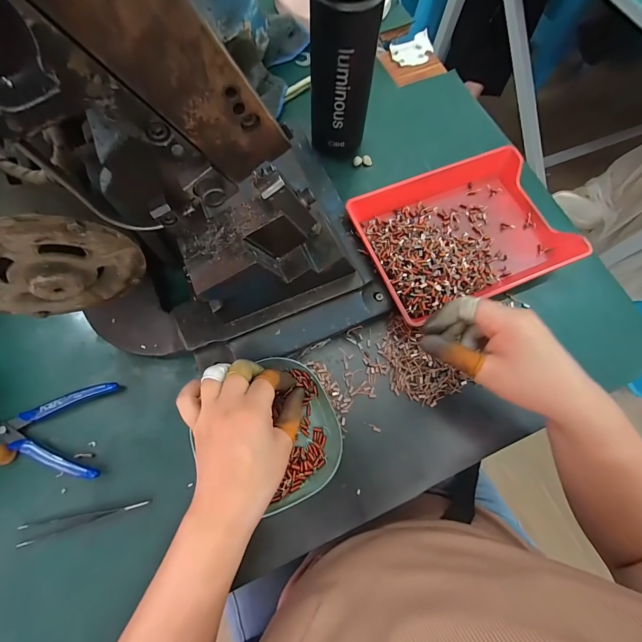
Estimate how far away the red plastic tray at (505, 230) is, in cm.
39.1
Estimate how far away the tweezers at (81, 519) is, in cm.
28.9
